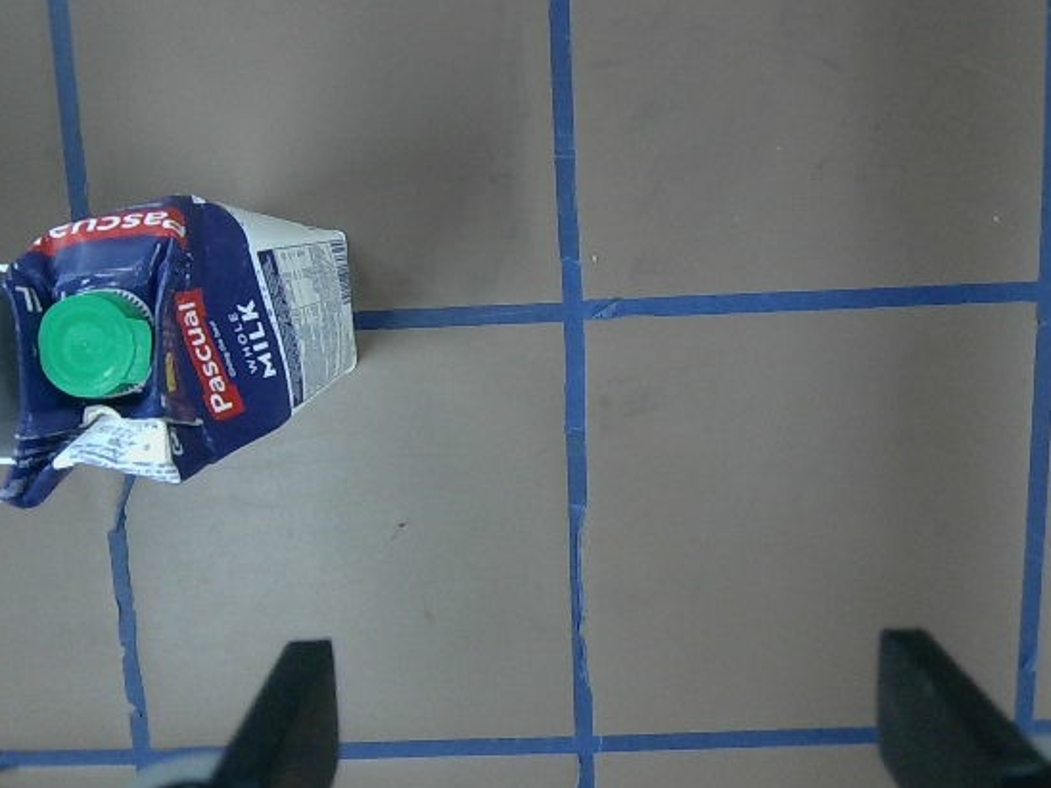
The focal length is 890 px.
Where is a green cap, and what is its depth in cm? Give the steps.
Location: (94, 338)
Endpoints: (39, 345), (152, 345)
Apparent span = 152 - 39 = 113 px
Actual span ≈ 3.2 cm
Depth = focal length × actual span / apparent span = 890 × 3.2 / 113 = 25.2 cm
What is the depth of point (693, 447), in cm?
46.1
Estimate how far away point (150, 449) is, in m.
0.258
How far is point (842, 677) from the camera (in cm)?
48.0
